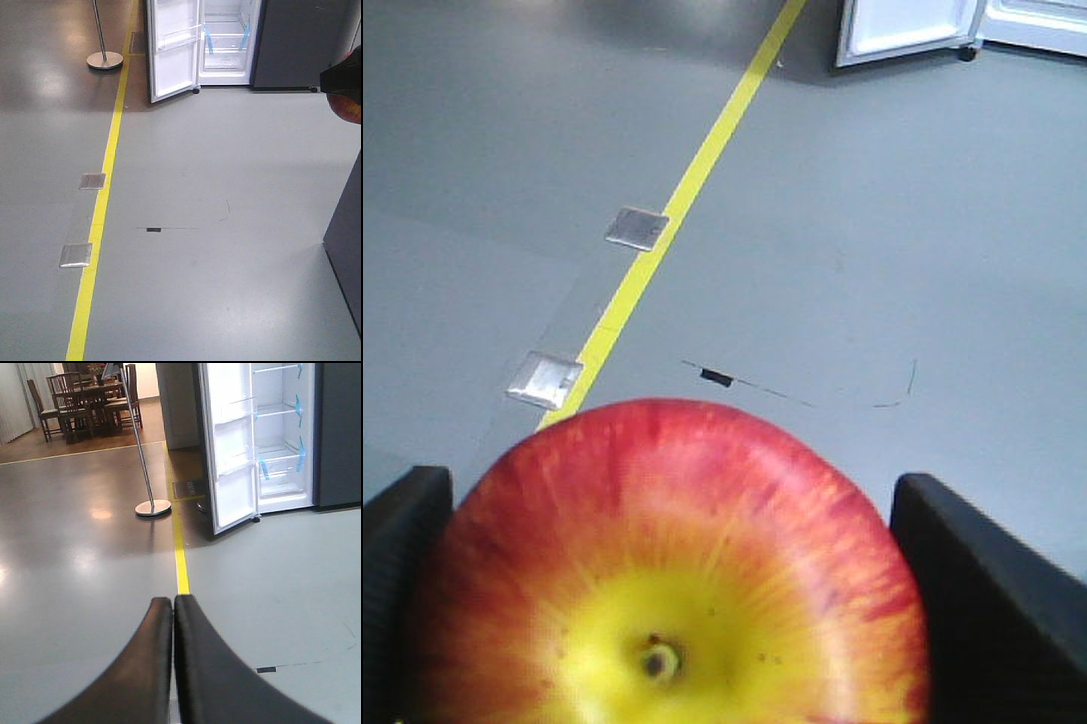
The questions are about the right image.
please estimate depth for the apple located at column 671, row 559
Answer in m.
About 0.101 meters
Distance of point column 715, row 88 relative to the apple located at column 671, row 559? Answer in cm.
About 199.5 centimeters
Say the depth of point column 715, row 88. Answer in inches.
About 76.8 inches
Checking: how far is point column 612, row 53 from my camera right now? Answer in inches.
About 81.0 inches
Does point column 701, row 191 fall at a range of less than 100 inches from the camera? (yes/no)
Yes
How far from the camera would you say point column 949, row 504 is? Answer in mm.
About 117 millimeters
